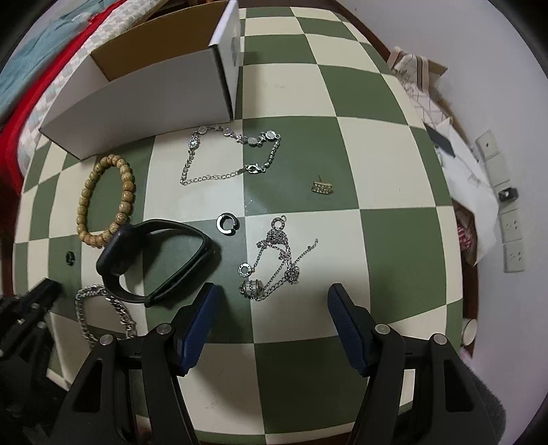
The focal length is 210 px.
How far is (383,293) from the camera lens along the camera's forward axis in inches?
4.82

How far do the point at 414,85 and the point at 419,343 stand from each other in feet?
2.54

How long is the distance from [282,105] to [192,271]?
141 millimetres

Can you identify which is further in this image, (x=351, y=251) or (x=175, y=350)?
(x=351, y=251)

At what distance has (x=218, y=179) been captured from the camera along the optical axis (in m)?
0.14

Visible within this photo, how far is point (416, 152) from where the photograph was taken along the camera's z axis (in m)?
0.14

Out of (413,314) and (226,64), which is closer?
(226,64)

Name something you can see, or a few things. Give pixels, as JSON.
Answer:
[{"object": "tangled necklace", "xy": [277, 236]}]

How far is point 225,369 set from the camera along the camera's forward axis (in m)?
0.11

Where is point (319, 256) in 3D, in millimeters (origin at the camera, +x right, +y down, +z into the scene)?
(29, 15, 127)

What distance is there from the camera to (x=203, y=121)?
141mm

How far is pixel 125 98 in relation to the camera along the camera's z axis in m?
0.10

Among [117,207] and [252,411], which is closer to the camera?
[252,411]

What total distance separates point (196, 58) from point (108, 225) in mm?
136

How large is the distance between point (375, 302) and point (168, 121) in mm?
198

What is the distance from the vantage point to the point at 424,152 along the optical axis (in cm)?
14.4

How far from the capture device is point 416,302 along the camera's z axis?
0.396 feet

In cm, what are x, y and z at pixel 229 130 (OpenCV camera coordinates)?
(-3.2, -7.7, 14.3)
